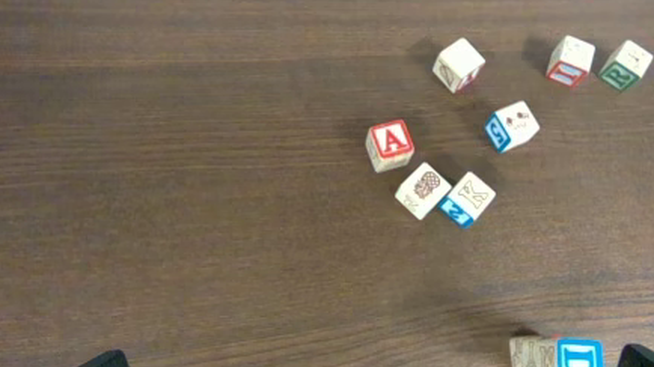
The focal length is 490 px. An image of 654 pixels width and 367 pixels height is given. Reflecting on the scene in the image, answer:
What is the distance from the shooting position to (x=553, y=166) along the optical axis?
431mm

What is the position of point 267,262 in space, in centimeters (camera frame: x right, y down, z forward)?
(-4.5, 6.2, 38.7)

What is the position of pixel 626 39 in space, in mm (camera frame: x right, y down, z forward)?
(315, -152, 488)

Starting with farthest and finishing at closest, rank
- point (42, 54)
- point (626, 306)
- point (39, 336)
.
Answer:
point (42, 54), point (626, 306), point (39, 336)

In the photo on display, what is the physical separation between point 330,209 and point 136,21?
0.245 meters

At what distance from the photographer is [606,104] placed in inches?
18.03

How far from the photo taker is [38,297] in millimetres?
371

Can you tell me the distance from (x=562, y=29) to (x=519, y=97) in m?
0.103

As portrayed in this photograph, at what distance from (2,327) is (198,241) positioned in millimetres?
143

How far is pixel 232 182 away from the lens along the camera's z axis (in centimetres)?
41.0

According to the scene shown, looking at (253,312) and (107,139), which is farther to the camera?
(107,139)

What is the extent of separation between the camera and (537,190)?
42.2 centimetres

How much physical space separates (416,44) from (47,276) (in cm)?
36.6

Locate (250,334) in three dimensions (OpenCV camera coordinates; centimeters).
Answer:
(-5.6, 11.3, 36.8)

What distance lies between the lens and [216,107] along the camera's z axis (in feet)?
1.422

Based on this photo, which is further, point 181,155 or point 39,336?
point 181,155

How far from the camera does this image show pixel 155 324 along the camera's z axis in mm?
368

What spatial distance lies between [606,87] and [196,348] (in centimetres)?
44.4

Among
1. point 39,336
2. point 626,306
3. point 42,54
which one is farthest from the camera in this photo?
point 42,54

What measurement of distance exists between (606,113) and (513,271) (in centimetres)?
19.5

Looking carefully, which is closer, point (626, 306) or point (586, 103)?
point (626, 306)

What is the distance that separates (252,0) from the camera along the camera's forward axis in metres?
0.476

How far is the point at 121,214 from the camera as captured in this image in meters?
0.396
